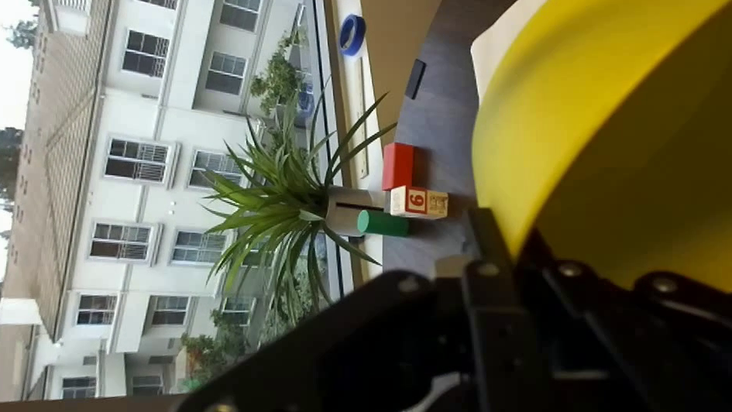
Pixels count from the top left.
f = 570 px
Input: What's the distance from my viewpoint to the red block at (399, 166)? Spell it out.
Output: Seventy-two centimetres
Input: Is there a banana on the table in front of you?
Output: No, there is no banana on the table.
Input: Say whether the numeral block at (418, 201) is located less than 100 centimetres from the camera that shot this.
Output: Yep
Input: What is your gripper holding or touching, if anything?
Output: It appears to be holding a large, curved yellow object that looks like a bowl.
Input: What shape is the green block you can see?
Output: A cylinder
